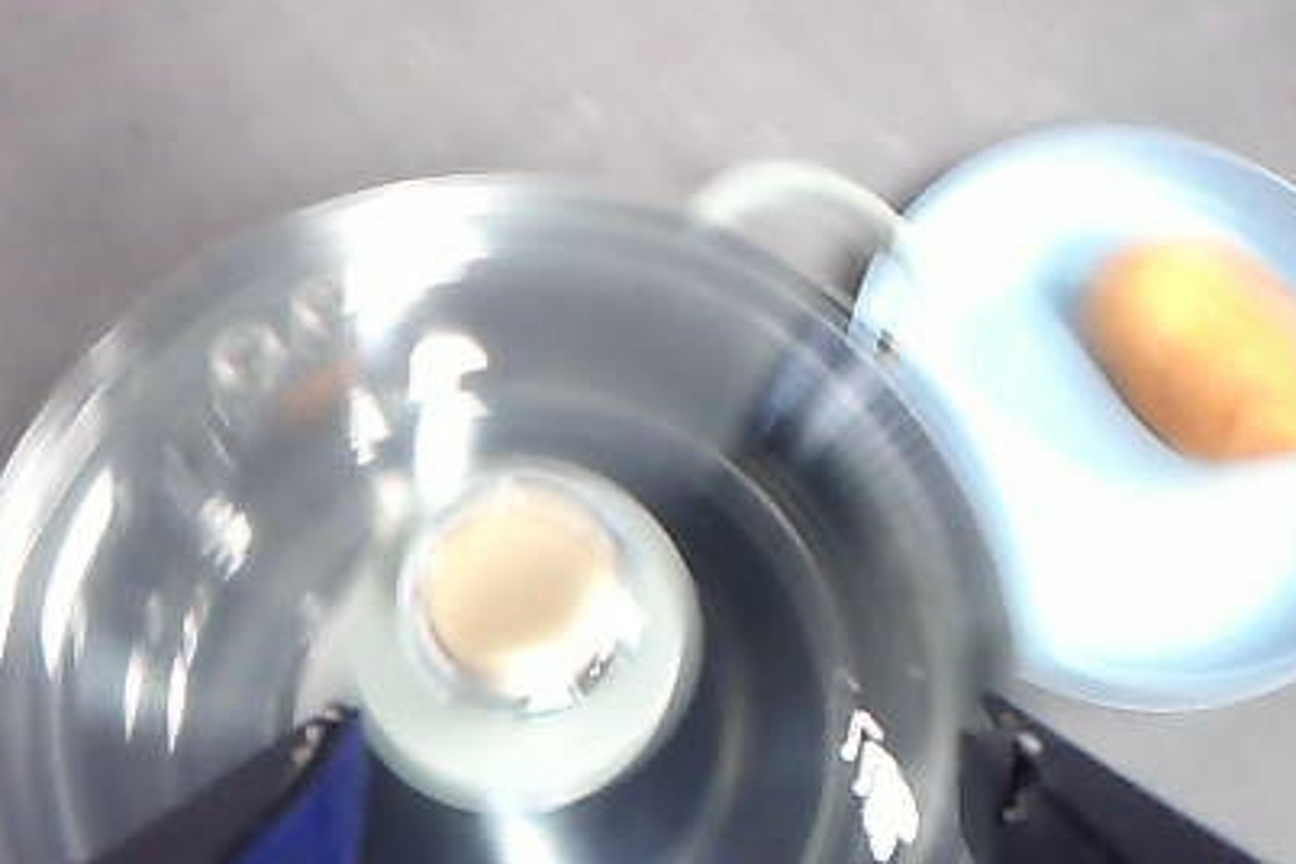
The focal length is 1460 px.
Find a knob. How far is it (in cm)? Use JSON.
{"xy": [514, 594], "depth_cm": 28.1}
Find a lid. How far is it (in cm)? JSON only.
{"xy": [481, 678], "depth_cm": 28.0}
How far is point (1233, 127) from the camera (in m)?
0.566
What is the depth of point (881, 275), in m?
0.517
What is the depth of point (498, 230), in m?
0.367
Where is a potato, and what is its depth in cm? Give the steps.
Pixel: (1213, 349)
Opposite edges: (1143, 424), (1285, 283)
Span in the image = √((1285 − 1143)² + (424 − 283)²) = 200 px
Physical span ≈ 6.3 cm
Distance = focal length × physical span ÷ span in the image = 1460 × 6.3 ÷ 200 = 46.0 cm
